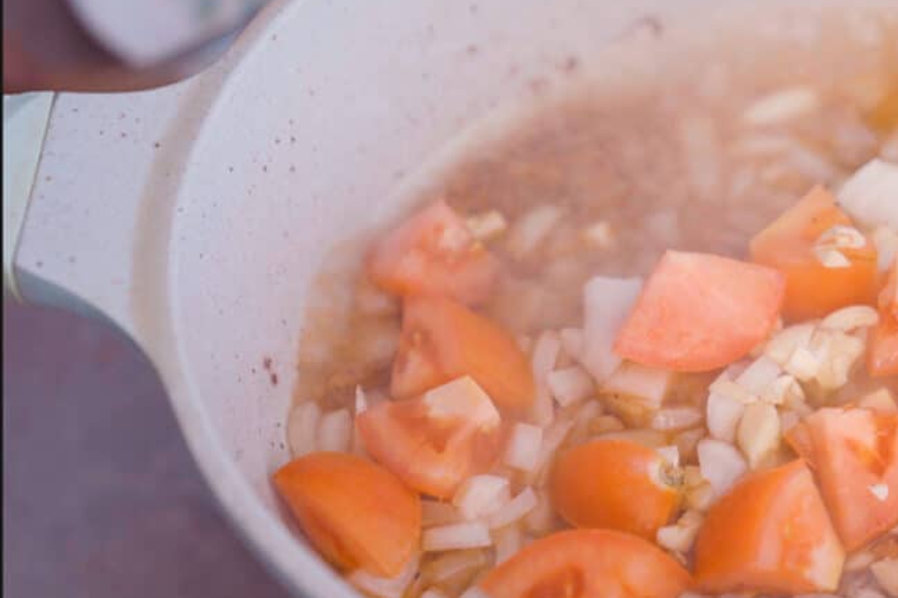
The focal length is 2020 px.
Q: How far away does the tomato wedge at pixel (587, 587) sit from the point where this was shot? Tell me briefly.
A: About 370 mm from the camera.
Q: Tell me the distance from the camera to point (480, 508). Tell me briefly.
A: Around 400 mm.
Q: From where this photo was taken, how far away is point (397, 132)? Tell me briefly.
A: Roughly 456 mm.
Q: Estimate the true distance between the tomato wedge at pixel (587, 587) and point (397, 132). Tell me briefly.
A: Somewhere around 135 mm.
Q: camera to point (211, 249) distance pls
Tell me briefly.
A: 394 mm from the camera.
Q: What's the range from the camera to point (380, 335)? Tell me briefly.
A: Roughly 433 mm from the viewpoint.
